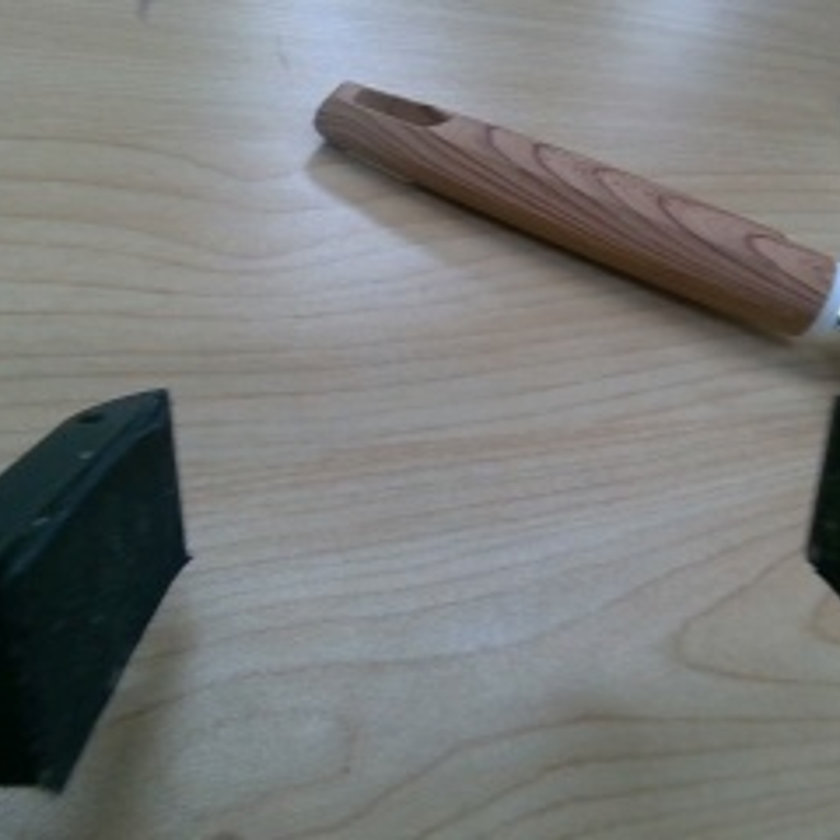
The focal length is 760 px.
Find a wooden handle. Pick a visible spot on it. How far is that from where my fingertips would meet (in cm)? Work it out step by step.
Where the fingertips would meet: pixel (485, 470), depth ≈ 11.4 cm
Wooden handle: pixel (649, 232), depth ≈ 15.9 cm
Forward = object depth − fingertip depth = 15.9 − 11.4 = 4.5 cm
Right of the fingertips ≈ 3.8 cm
Down from the fingertips ≈ -4.7 cm
Distance = √(forward² + right² + down²) = √(4.5² + 3.8² + (-4.7)²) = 7.5 cm
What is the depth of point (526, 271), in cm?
16.7
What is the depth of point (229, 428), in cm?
12.7
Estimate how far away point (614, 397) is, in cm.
15.1
